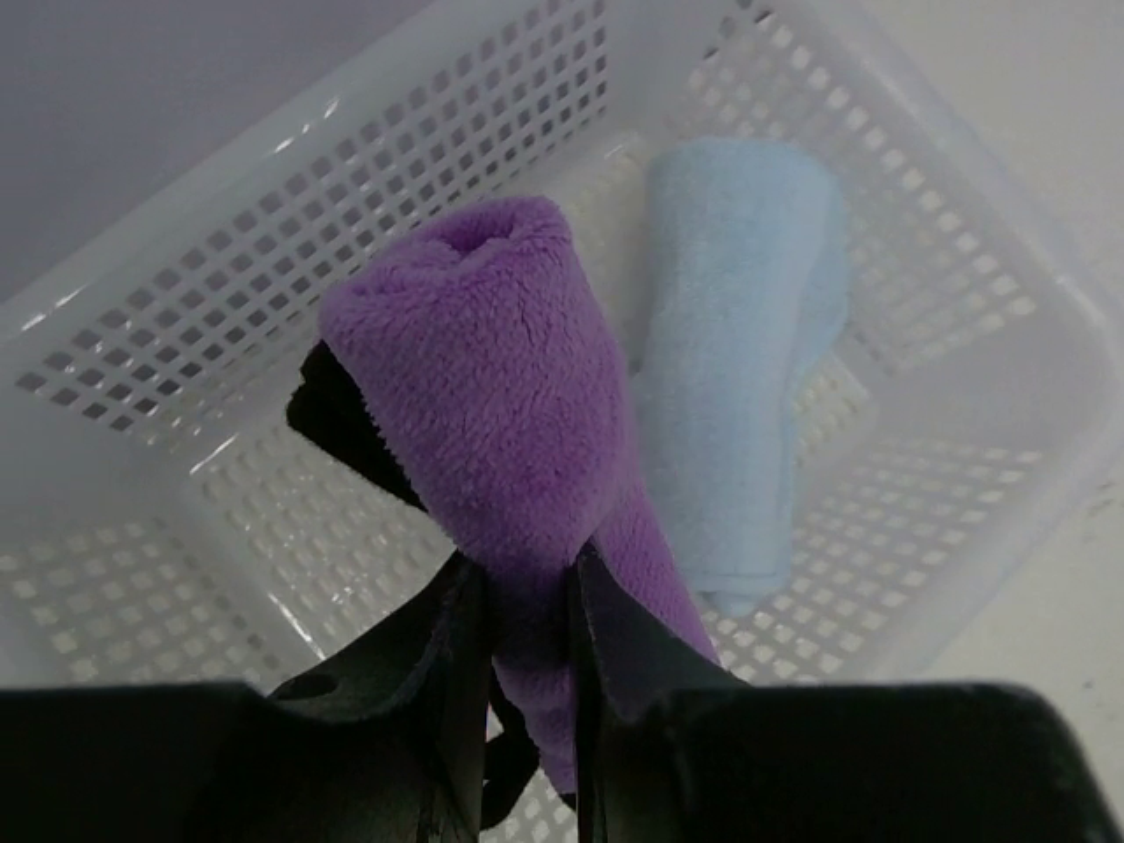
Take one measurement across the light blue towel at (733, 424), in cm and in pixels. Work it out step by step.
Physical span ≈ 17.1 cm
Opposite edges: (719, 610), (755, 143)
Span in the image = √((755 − 719)² + (610 − 143)²) = 468 px
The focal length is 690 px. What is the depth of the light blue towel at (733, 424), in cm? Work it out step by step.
Depth = focal length × physical span / span in the image = 690 × 17.1 / 468 = 25.2 cm
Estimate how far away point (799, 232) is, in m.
0.251
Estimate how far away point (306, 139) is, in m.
0.214
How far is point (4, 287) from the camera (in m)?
0.303
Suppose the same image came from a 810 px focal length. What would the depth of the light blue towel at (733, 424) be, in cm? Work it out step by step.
Depth = focal length × physical span / span in the image = 810 × 17.1 / 468 = 29.6 cm
